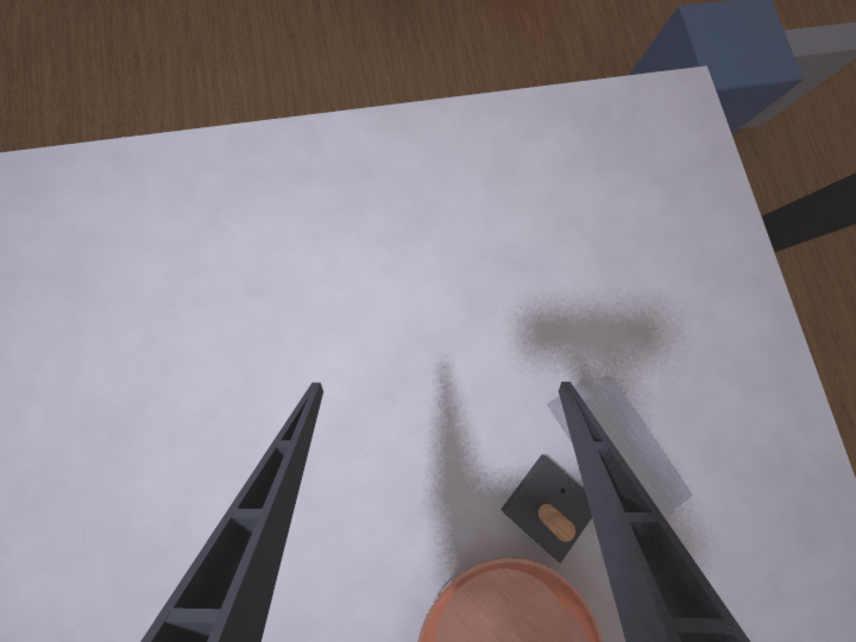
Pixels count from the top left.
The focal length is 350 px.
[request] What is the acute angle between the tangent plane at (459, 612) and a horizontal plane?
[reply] 0°
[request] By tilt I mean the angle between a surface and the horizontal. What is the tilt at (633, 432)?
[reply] 0°
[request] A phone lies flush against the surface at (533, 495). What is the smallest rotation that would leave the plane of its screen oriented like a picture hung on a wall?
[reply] 90°
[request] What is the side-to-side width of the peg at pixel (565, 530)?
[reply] 15 mm
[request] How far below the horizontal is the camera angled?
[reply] 80°
